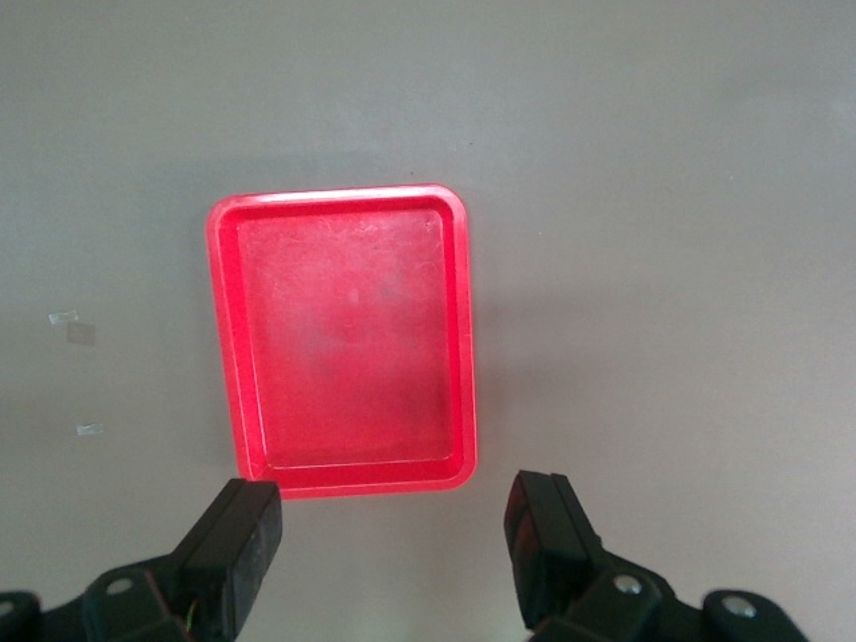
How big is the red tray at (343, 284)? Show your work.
Physical span ≈ 33.1 cm
Edges: (335, 191), (352, 494)
Span in pixels = √((352 − 335)² + (494 − 191)²) = 303 px
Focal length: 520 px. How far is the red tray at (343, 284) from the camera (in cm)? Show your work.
Distance = focal length × physical span / span in pixels = 520 × 33.1 / 303 = 56.8 cm
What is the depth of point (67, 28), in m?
0.509
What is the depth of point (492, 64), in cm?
52.3
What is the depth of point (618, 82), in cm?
52.8
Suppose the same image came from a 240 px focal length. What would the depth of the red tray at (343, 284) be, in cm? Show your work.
Distance = focal length × physical span / span in pixels = 240 × 33.1 / 303 = 26.2 cm
